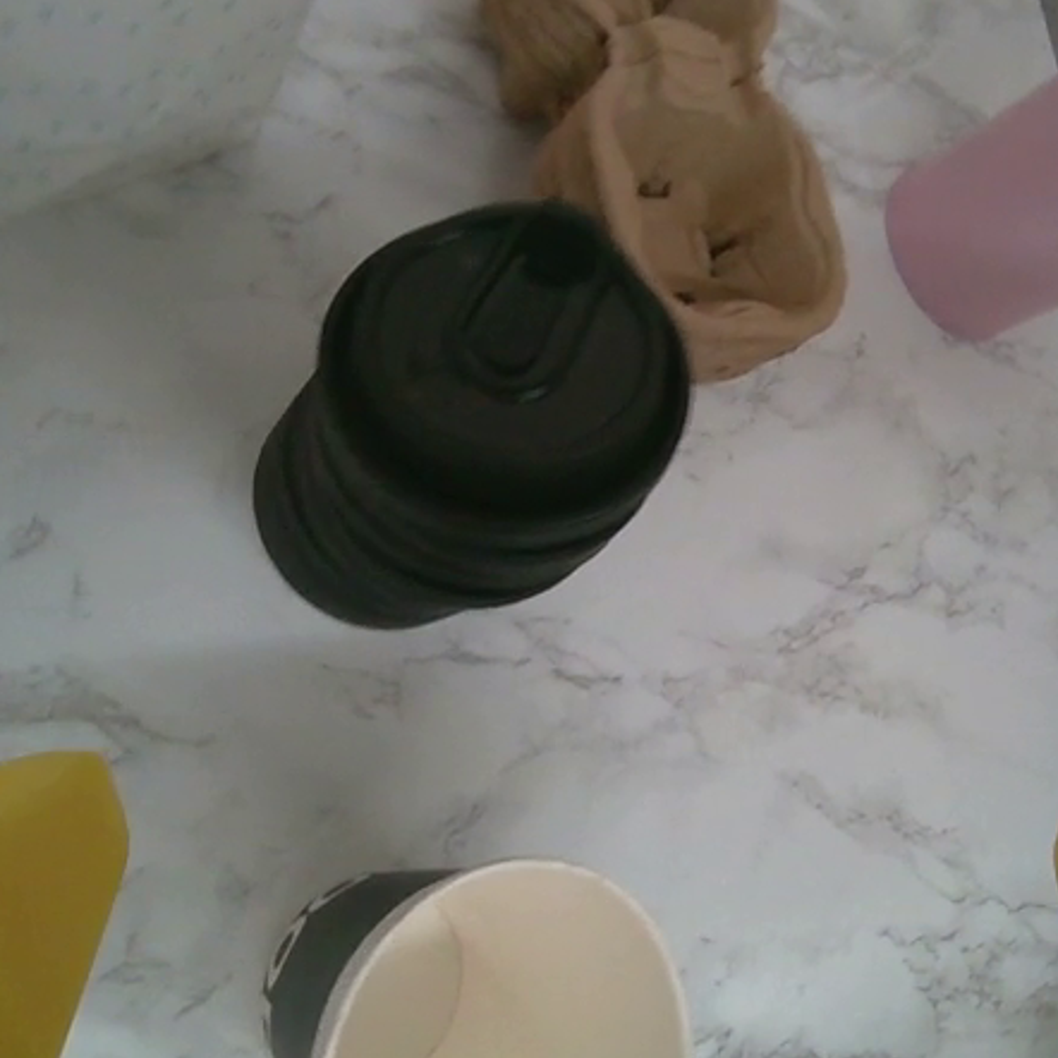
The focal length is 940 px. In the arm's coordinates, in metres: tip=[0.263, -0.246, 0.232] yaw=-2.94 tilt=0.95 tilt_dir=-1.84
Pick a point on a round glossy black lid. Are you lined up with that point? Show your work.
Round glossy black lid: at (499, 353)
Where the gripper would land if it went straight down: (199, 798)
Gap right in the picture ≈ 0.029 m
Gap up in the picture ≈ 0.095 m
Picture right, in the arm's axes = (cos(yaw), sin(yaw)) = (cos(-2.94), sin(-2.94)) = (-0.980, -0.200)
Picture up, in the arm's axes = (-sin(yaw), cos(yaw)) = (0.200, -0.980)
Move = gap right · picture right + gap up · picture up = 0.029 · (-0.980, -0.200) + 0.095 · (0.200, -0.980) = (-0.009, -0.099) m
New position = tip + move = (0.263, -0.246) + (-0.009, -0.099) = (0.254, -0.345) m
Distance to move = √((-0.009)² + (-0.099)²) = 0.099 m
Lined up (within 0.02 m)? 0.099 ≥ 0.02, so no
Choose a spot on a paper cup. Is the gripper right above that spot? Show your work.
Paper cup: at (515, 977)
Where the gripper would land if it went straight down: (199, 798)
Gap right in the picture ≈ 0.091 m
Gap up in the picture ≈ -0.050 m
Picture right, in the arm's axes = (cos(yaw), sin(yaw)) = (cos(-2.94), sin(-2.94)) = (-0.980, -0.200)
Picture up, in the arm's axes = (-sin(yaw), cos(yaw)) = (0.200, -0.980)
Move = gap right · picture right + gap up · picture up = 0.091 · (-0.980, -0.200) + (-0.050) · (0.200, -0.980) = (-0.099, 0.031) m
New position = tip + move = (0.263, -0.246) + (-0.099, 0.031) = (0.164, -0.215) m
Distance to move = √((-0.099)² + 0.031²) = 0.104 m
Lined up (within 0.02 m)? 0.104 ≥ 0.02, so no
